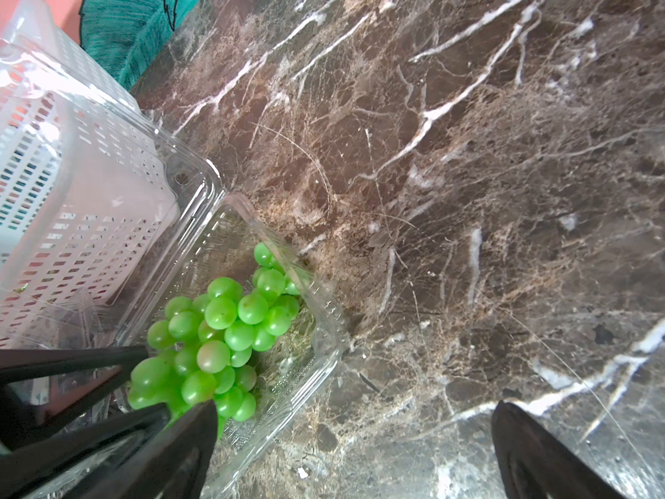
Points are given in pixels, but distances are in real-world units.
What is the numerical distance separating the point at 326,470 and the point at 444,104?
24.4 cm

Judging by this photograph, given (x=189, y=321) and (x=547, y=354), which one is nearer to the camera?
(x=547, y=354)

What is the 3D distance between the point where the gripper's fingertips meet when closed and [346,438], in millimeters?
110

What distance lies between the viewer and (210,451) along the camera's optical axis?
0.094 m

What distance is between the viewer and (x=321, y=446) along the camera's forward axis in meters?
0.191

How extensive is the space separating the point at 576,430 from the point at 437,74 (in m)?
0.212

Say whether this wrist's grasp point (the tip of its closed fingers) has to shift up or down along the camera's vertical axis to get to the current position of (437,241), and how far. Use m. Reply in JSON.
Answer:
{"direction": "up", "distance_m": 0.057}

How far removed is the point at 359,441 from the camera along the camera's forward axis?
178 millimetres

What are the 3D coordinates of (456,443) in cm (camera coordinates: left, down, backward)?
(-7.1, 10.3, -15.1)

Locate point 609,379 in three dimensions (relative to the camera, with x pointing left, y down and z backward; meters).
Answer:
(-0.134, 0.059, -0.124)

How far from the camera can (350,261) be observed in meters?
0.202

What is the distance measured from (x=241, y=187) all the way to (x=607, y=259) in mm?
268

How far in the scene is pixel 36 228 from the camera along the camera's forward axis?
210 mm

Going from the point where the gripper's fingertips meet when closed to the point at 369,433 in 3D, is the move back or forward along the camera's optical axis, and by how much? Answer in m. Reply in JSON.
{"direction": "forward", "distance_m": 0.083}

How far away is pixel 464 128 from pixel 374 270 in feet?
0.342

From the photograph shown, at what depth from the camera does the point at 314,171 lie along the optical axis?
0.232 meters

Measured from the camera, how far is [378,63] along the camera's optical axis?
0.715ft

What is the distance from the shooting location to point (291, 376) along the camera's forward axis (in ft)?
0.691

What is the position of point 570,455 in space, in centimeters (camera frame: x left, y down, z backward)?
(-6.0, 4.8, -6.5)

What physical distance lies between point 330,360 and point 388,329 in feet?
0.160

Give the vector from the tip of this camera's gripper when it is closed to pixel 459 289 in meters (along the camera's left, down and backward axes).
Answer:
(-0.070, -0.030, -0.070)

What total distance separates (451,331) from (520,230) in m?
0.067

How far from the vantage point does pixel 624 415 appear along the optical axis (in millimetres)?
120

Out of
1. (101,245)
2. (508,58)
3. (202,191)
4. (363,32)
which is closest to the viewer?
(508,58)

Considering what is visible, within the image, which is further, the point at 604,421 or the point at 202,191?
the point at 202,191

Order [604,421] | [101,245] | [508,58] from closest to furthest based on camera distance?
[604,421]
[508,58]
[101,245]

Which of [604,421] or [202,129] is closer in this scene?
[604,421]
